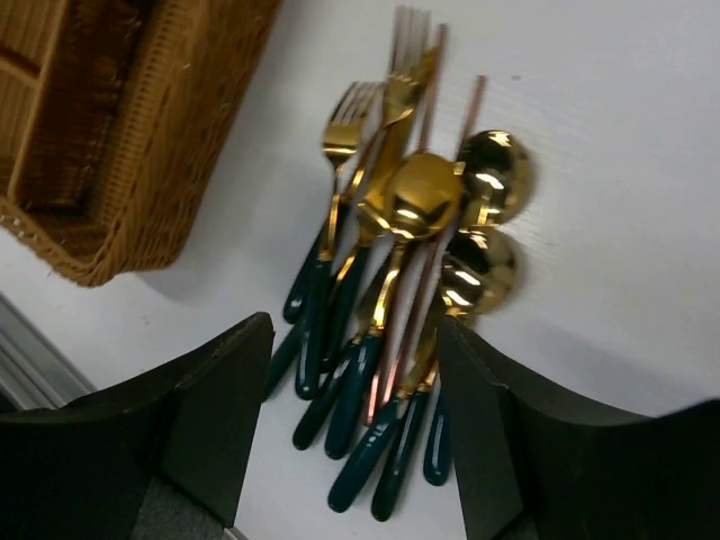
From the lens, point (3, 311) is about 43.2 cm away.
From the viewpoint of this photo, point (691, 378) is 19.2 cm away.
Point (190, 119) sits 26.5 cm from the camera.
